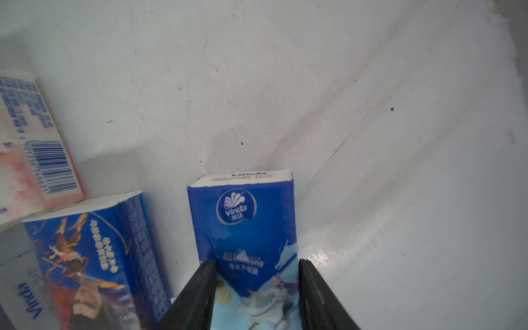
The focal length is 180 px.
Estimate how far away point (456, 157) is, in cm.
10.3
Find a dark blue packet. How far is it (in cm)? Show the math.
Position in the image: (242, 223)
Edge pixels: (198, 255), (297, 249)
Size in the image = √((297 - 198)² + (255 - 249)²) = 99 px
True size ≈ 4.5 cm
Distance from the camera = focal length · true size / size in the image = 180 · 4.5 / 99 = 8.2 cm
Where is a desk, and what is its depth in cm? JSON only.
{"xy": [371, 142], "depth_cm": 10.4}
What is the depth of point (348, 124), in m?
0.103
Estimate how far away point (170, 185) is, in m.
0.111
